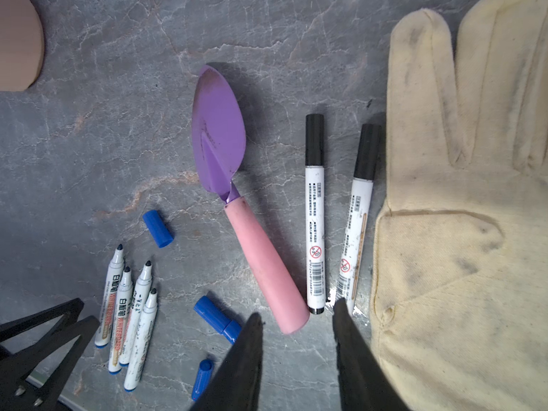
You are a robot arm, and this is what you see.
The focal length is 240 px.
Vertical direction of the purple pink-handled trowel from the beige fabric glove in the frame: up
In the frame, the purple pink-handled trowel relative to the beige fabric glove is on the left.
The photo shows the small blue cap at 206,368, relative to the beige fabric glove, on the left.
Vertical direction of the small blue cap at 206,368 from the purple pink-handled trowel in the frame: down
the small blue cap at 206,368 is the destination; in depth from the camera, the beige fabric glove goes farther
